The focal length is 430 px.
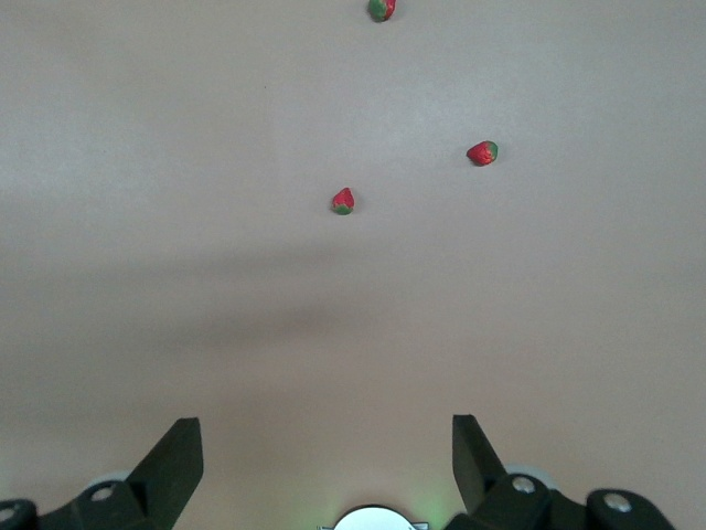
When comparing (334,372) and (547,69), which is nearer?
(547,69)

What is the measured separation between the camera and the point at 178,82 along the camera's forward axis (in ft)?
1.908

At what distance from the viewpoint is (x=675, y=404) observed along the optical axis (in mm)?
658

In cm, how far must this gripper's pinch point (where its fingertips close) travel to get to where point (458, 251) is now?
48.9

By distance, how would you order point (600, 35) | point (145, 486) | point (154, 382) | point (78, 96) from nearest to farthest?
point (145, 486) < point (600, 35) < point (78, 96) < point (154, 382)

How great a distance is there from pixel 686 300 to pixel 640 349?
3.75 inches

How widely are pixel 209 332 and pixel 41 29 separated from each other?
47.4 cm

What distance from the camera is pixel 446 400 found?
26.35 inches

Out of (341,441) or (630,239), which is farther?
(341,441)

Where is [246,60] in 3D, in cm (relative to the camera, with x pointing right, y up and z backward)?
(-14.8, 27.9, -57.3)

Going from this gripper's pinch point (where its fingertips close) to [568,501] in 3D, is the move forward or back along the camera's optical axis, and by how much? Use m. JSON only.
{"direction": "back", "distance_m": 0.057}

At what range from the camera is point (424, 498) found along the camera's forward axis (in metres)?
0.709

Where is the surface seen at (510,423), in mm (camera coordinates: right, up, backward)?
(245, -248, -673)

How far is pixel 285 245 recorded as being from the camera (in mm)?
626

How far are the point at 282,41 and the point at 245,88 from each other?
8.0 cm

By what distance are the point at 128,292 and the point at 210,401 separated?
21.3 centimetres

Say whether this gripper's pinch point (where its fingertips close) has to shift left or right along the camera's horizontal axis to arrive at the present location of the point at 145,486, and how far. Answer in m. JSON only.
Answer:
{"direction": "left", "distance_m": 0.046}

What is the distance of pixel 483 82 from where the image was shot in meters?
0.570

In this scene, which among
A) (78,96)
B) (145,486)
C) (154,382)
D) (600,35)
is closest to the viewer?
(145,486)

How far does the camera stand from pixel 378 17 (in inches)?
21.59

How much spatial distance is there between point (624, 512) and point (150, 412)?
73.6 cm

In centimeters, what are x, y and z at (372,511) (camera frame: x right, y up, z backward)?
(2.7, -40.5, -70.1)

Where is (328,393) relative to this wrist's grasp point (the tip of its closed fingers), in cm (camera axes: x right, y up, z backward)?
(-3.3, -14.1, -51.0)

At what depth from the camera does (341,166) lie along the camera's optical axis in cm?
59.9

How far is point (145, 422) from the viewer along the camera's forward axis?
2.268 feet

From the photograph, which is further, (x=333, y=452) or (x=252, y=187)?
(x=333, y=452)

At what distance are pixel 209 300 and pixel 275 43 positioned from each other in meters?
0.377
